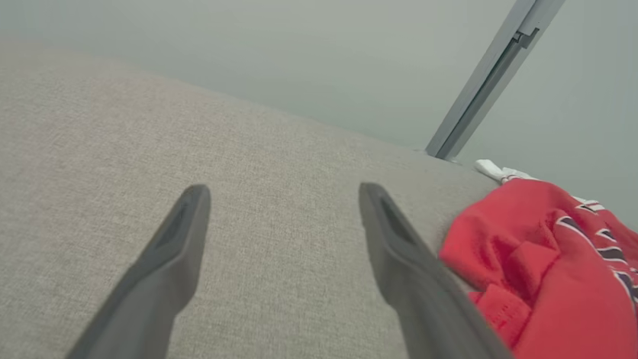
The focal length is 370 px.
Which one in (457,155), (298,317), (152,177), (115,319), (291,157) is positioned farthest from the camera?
(457,155)

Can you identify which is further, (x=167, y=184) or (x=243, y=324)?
(x=167, y=184)

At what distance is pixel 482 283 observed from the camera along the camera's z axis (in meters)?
0.243

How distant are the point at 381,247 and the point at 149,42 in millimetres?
633

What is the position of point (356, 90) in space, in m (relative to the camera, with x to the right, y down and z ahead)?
(0.066, -0.156, 0.665)

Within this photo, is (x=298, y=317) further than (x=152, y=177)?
No

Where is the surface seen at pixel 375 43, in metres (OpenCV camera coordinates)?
(0.092, -0.221, 0.617)

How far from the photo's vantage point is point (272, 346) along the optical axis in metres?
0.172

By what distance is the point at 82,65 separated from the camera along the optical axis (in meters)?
0.327

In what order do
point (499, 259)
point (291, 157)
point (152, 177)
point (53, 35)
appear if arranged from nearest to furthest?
point (152, 177)
point (499, 259)
point (291, 157)
point (53, 35)

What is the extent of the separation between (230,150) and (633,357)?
269 mm

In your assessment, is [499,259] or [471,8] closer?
[499,259]

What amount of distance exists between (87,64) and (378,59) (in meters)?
0.445

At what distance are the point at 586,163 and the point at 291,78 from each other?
612 mm

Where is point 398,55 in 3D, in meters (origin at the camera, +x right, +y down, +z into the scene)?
(0.132, -0.206, 0.631)

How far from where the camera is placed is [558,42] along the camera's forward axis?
0.635 meters

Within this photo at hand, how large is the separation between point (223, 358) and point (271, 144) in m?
0.188

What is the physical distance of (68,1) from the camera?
0.545 metres

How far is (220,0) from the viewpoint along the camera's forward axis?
563 millimetres

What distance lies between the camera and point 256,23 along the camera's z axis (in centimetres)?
58.6

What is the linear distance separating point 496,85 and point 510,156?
6.40 inches

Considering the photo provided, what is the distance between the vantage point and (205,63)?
2.031 feet

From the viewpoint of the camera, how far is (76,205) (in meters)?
0.193
